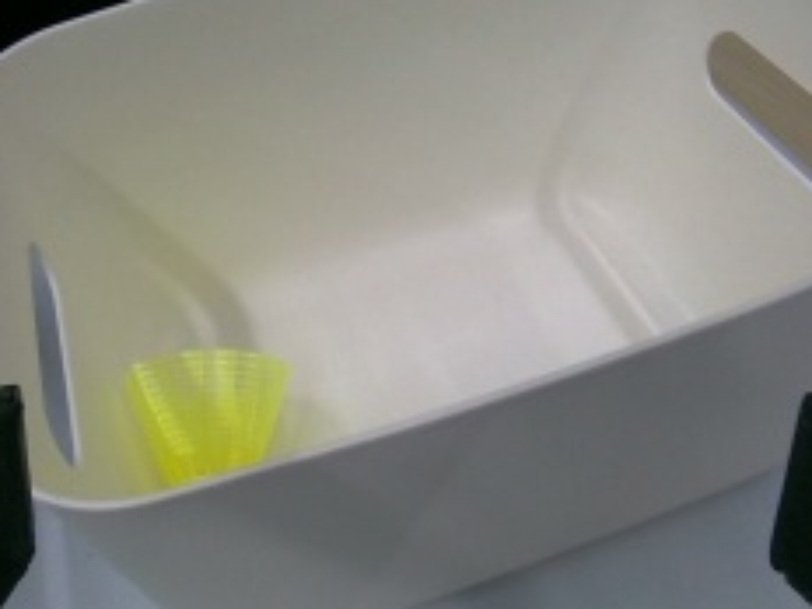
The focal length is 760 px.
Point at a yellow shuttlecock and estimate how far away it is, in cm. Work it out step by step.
Position in the image: (204, 393)
Edge pixels: (144, 427), (285, 388)
Size in pixels = sqrt((285 - 144)^2 + (427 - 388)^2) = 146 px
Actual size ≈ 5.8 cm
Distance from the camera = focal length * actual size / size in pixels = 760 * 5.8 / 146 = 30.2 cm
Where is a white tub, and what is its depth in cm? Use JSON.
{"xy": [575, 180], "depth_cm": 36.2}
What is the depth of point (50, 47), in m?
0.247
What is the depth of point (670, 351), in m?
0.158
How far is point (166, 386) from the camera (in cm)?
27.8
